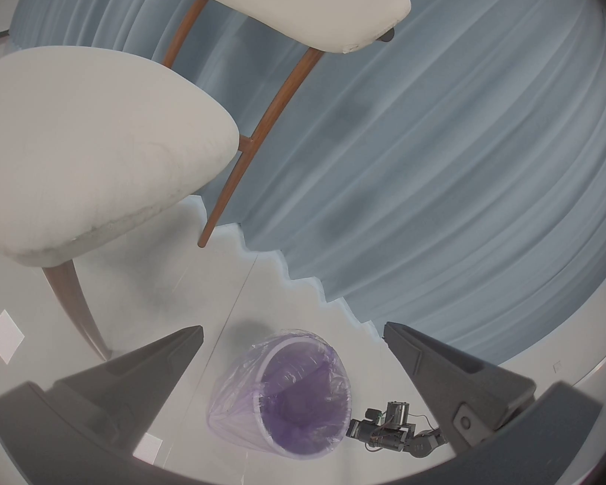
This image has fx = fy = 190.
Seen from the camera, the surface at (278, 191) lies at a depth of 58 centimeters.
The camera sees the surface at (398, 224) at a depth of 63 centimeters.
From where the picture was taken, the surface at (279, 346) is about 32 centimeters away.
